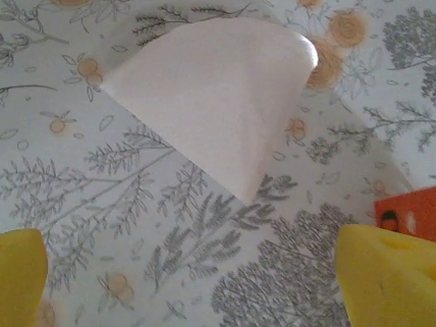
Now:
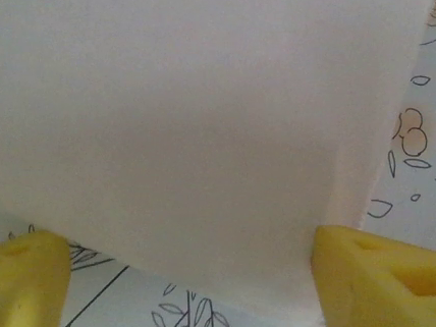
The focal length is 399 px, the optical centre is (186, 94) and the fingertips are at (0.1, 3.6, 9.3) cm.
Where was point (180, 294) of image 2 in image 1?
[189, 168]
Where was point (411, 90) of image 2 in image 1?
[299, 112]
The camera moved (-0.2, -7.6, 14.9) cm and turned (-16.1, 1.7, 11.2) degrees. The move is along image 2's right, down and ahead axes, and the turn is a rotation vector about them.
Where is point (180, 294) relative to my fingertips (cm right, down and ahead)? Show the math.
Same point in image 1: (189, 168)
Lens distortion: small
With the camera's turn undone = (189, 168) rotated by (16.1, -1.7, -11.2) degrees = (180, 55)
Disparity in y = 55 − 294 = -239 px
Pixels from centre = 55 − 94 = -39 px
Depth = (focal length × move down − pixels from centre × move ahead) / disparity = (399 × (-7.6) − (-39) × 14.9) / (-239) = (-3032.4 − (-581.1)) / (-239) = -2451.3 / (-239) = 10.3 cm
Right of the camera = (x − centre x) × depth / focal length = (180 − 186) × 10.3 / 399 = -0.2 cm
Down from the camera = (y − centre y) × depth / focal length = (294 − 94) × 10.3 / 399 = 5.2 cm
From the fingertips = (right, down, depth) − fingertips = (-0.2, 5.2, 10.3) − (0.1, 3.6, 9.3) = (-0.3, 1.6, 1.0) cm
Between the fingers? no
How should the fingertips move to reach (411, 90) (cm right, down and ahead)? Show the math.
Same point in image 1: (299, 112)
Lens distortion: small
With the camera's turn undone = (299, 112) rotated by (16.1, -1.7, -11.2) degrees = (280, -23)
Disparity in x = 280 − 411 = -131 px
Pixels from centre = 280 − 186 = 94 px
Depth = (focal length × move right − pixels from centre × move ahead) / disparity = (399 × (-0.2) − 94 × 14.9) / (-131) = (-79.8 − 1400.6) / (-131) = -1480.4 / (-131) = 11.3 cm
Right of the camera = (x − centre x) × depth / focal length = (411 − 186) × 11.3 / 399 = 6.4 cm
Down from the camera = (y − centre y) × depth / focal length = (90 − 94) × 11.3 / 399 = -0.1 cm
From the fingertips = (right, down, depth) − fingertips = (6.4, -0.1, 11.3) − (0.1, 3.6, 9.3) = (6.3, -3.7, 2.0) cm
Between the fingers? no
